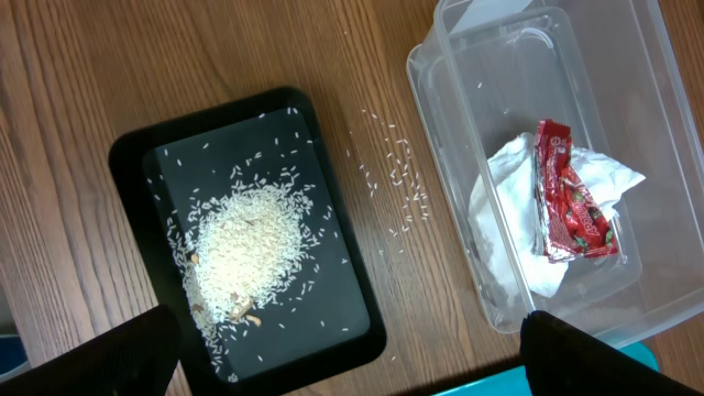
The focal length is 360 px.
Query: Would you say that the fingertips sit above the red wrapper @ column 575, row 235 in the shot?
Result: no
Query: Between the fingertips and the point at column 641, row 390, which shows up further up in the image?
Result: the fingertips
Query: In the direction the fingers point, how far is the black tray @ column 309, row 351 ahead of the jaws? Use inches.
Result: 7.5 inches
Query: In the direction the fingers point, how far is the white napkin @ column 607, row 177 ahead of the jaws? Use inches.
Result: 9.7 inches
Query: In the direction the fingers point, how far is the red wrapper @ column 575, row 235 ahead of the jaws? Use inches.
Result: 8.4 inches
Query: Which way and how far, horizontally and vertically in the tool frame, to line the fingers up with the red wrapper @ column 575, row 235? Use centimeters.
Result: 20.8 centimeters to the right, 10.4 centimeters down
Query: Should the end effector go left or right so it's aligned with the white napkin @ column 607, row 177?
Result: right
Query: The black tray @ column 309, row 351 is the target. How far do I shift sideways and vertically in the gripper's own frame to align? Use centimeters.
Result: 4.5 centimeters to the left, 23.2 centimeters down
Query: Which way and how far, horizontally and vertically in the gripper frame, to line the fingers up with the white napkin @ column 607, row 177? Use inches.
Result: 9.7 inches to the right, 2.3 inches down
